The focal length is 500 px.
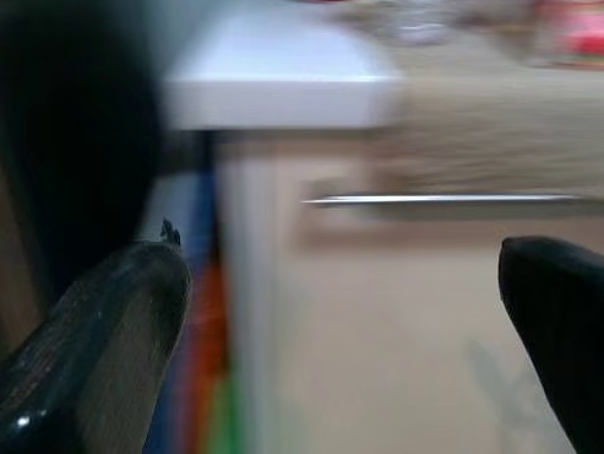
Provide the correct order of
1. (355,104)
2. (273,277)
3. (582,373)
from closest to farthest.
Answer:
(582,373)
(355,104)
(273,277)

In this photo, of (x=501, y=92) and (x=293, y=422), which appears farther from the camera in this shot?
(x=293, y=422)

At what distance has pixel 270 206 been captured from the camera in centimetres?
38.4

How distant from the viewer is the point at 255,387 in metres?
0.51

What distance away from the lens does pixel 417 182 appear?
35.6cm

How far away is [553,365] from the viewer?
0.09 meters

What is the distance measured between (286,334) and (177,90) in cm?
25.1

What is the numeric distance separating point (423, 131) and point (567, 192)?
0.401 ft

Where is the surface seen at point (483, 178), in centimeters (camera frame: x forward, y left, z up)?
(35.5, -12.9, 3.4)

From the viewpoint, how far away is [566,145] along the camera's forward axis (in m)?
0.34

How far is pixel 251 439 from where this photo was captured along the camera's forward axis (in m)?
0.56

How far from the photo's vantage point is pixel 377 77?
12.65 inches

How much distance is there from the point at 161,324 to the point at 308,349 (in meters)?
0.41

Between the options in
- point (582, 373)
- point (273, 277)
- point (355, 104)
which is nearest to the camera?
point (582, 373)

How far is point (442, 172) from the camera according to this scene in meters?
0.35

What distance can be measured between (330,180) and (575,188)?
17.8cm

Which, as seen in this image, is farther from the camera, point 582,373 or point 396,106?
point 396,106

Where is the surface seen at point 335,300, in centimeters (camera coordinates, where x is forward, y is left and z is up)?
(45.0, -2.9, -6.5)

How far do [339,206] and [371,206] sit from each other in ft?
0.12

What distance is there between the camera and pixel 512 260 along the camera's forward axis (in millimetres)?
98

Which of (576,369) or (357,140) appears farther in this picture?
(357,140)

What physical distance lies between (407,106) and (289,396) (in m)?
0.34

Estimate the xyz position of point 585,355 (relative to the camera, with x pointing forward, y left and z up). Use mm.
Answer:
(76, -42, -19)
